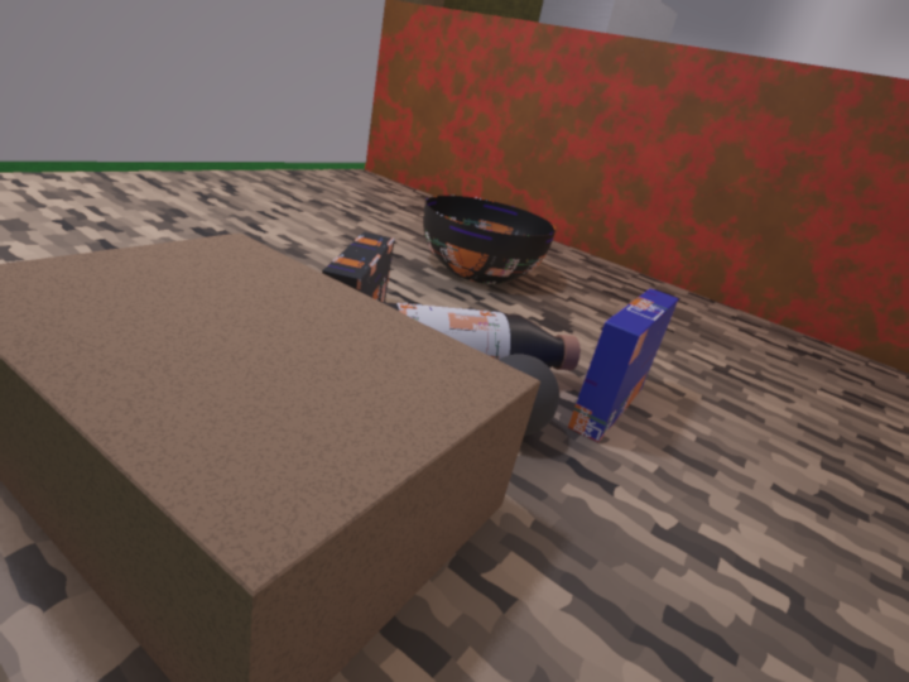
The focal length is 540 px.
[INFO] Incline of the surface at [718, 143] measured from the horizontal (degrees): 90°
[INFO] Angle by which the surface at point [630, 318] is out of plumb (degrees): 90°
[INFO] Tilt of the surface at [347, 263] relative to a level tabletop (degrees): 0°
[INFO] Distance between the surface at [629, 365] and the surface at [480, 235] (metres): 0.27 m
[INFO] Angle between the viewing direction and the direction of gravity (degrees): 64°
